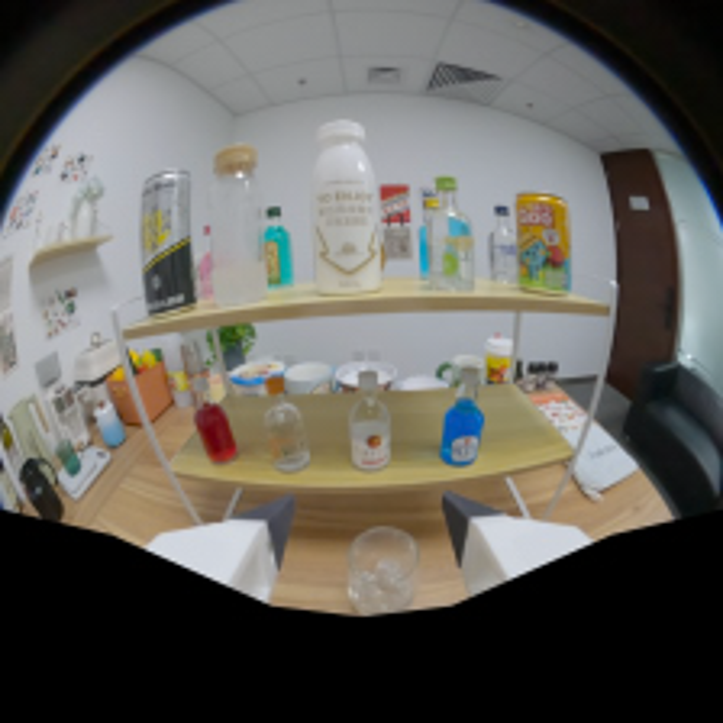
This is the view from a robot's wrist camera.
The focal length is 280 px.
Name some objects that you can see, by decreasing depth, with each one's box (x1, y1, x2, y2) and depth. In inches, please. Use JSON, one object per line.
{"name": "white bowl", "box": [394, 374, 449, 391], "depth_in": 28.6}
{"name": "white bowl", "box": [336, 362, 397, 394], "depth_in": 26.6}
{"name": "frosted jar with lid", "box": [484, 332, 513, 384], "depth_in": 26.1}
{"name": "teal bottle", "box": [265, 207, 294, 287], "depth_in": 11.5}
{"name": "wooden two-tier shelf", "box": [116, 278, 610, 494], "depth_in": 11.4}
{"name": "clear glass bottle", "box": [491, 207, 520, 284], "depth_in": 11.0}
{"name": "red liquid bottle", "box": [194, 374, 239, 462], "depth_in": 10.2}
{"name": "clear drinking glass", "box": [349, 526, 420, 616], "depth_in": 9.9}
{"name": "clear glass bottle", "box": [265, 374, 310, 471], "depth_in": 9.9}
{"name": "clear glass bottle", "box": [349, 371, 391, 471], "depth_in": 9.8}
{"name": "blue liquid bottle", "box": [439, 368, 484, 468], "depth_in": 9.6}
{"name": "black silver can", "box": [142, 168, 197, 313], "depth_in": 7.9}
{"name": "clear glass bottle", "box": [426, 178, 474, 290], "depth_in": 7.7}
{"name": "frosted jar with lid", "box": [210, 145, 268, 307], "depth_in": 7.4}
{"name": "white bottle", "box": [310, 119, 381, 294], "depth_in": 7.3}
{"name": "orange yellow can", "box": [516, 190, 571, 294], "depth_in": 7.0}

